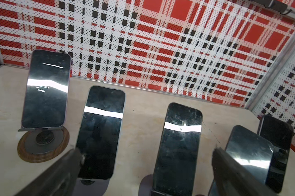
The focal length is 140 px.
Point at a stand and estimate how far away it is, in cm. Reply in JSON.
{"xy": [43, 148], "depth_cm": 29.2}
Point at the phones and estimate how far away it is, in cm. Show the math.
Location: (100, 132)
Edges: (79, 130), (118, 137)
Size in the image = √((118 - 79)² + (137 - 130)²) = 40 px
Real size ≈ 6.9 cm
Depth = focal length × real size / size in the image = 140 × 6.9 / 40 = 24.1 cm
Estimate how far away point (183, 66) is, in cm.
67.1
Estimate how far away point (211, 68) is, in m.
0.691
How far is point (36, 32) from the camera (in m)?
0.512
